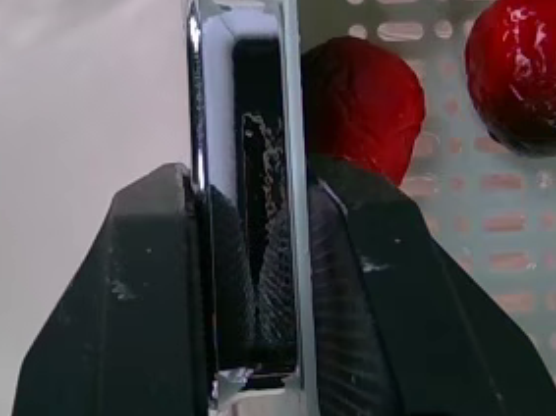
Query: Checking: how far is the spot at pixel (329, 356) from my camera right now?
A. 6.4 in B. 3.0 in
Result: B.
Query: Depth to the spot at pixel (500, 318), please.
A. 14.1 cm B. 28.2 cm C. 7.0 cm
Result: C.
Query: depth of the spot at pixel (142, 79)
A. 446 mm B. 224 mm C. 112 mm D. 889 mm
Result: B.
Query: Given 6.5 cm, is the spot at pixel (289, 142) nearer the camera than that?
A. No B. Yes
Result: A.
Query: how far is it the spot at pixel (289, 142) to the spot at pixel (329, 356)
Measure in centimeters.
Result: 2.3 cm
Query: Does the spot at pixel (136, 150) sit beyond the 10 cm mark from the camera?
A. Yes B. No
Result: A.
